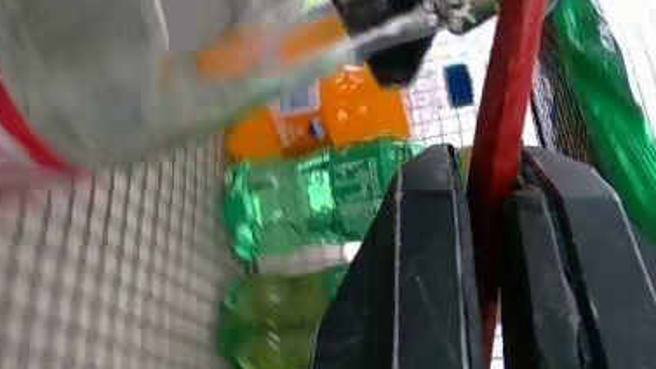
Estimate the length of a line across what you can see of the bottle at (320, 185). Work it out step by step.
Actual span ≈ 5.6 cm
Edge pixels: (315, 153), (330, 242)
Span in pixels = sqrt((330 - 315)^2 + (242 - 153)^2) = 90 px
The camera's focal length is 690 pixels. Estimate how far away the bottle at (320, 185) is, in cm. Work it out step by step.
Distance from the camera = focal length * actual span / span in pixels = 690 * 5.6 / 90 = 42.9 cm
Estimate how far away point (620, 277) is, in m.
0.07
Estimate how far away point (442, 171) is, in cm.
8.1
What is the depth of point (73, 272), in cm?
25.2
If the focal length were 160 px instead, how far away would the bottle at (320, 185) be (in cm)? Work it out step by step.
Distance from the camera = focal length * actual span / span in pixels = 160 * 5.6 / 90 = 10.0 cm
